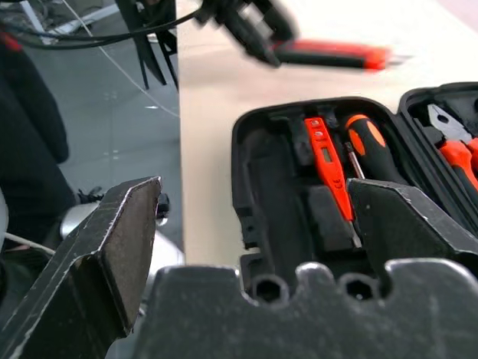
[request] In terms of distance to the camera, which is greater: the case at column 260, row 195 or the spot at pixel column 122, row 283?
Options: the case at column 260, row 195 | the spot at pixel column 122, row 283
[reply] the case at column 260, row 195
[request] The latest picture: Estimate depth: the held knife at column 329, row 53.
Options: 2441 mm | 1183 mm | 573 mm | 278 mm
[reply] 278 mm
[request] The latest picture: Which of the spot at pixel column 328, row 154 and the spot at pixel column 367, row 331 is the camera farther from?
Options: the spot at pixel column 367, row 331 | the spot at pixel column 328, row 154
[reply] the spot at pixel column 328, row 154
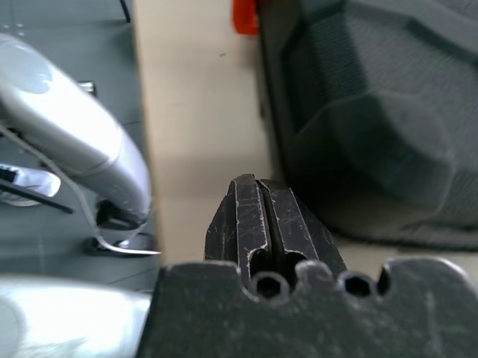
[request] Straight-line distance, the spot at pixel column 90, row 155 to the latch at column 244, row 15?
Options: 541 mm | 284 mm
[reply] 284 mm
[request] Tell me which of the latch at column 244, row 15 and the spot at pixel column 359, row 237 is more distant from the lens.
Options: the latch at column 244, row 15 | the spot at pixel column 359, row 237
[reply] the latch at column 244, row 15
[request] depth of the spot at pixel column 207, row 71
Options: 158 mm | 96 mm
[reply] 158 mm
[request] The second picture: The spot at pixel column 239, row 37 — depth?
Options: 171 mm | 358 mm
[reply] 171 mm
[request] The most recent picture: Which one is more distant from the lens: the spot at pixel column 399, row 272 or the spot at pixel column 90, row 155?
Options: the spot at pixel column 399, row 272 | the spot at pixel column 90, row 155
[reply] the spot at pixel column 90, row 155
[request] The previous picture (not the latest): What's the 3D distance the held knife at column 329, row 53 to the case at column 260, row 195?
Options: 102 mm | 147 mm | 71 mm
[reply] 147 mm
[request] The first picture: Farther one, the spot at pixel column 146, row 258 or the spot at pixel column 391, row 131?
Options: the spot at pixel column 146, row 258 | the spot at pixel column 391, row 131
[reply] the spot at pixel column 391, row 131
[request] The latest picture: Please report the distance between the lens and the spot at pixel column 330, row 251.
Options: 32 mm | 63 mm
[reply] 63 mm
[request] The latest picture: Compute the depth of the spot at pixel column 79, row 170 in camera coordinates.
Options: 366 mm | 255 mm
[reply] 366 mm
